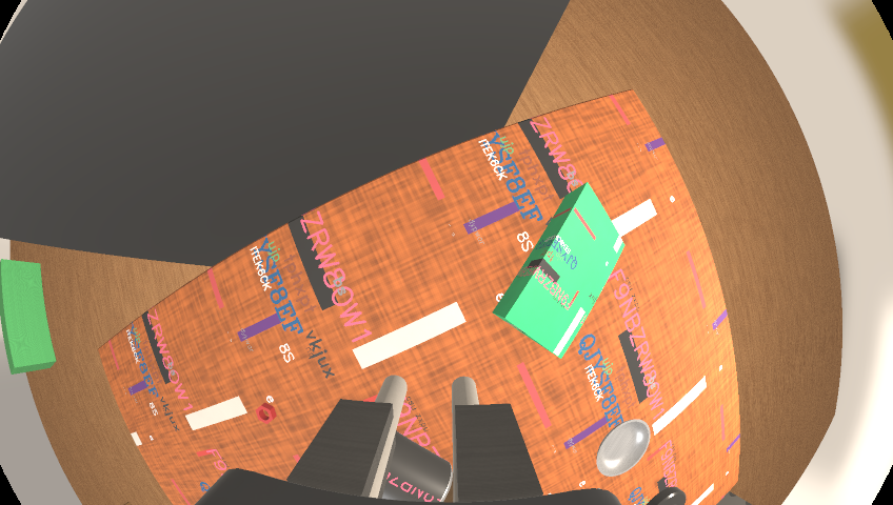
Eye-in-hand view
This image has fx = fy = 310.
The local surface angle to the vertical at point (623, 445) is 89 degrees.
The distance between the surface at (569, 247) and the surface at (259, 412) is 351mm.
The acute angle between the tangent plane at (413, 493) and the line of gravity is 70 degrees.
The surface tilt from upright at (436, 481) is 38 degrees.
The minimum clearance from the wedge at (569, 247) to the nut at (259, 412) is 250mm.
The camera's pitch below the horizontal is 83 degrees.
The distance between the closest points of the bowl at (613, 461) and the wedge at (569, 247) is 112mm.
